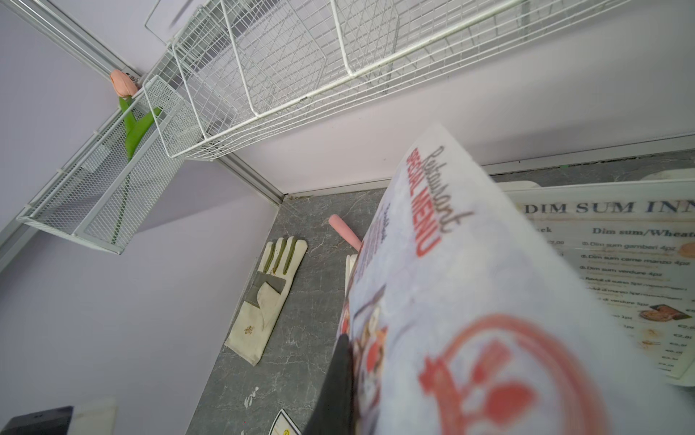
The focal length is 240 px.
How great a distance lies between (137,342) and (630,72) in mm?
856

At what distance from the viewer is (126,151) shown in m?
0.47

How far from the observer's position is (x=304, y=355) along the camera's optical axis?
436 mm

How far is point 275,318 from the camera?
50.8cm

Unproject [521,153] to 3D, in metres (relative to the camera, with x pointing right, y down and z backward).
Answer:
(0.274, -0.087, -0.388)

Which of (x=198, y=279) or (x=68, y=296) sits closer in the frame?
(x=68, y=296)

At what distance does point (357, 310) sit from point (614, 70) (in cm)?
39.3

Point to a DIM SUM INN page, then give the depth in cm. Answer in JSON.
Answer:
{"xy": [620, 264], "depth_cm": 16.7}

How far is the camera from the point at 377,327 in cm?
7.6

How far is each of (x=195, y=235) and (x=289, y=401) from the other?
1.313 ft

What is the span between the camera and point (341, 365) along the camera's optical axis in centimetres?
7.5

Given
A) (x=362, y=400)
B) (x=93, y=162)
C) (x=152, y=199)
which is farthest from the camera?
(x=93, y=162)

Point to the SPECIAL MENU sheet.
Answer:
(470,282)

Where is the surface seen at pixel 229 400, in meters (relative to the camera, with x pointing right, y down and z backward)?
(-0.235, 0.345, -0.476)

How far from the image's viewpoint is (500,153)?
0.40 metres

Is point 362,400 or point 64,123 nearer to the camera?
point 362,400

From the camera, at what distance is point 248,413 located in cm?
44.0

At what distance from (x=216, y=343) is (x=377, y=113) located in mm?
618

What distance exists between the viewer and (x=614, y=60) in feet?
0.87
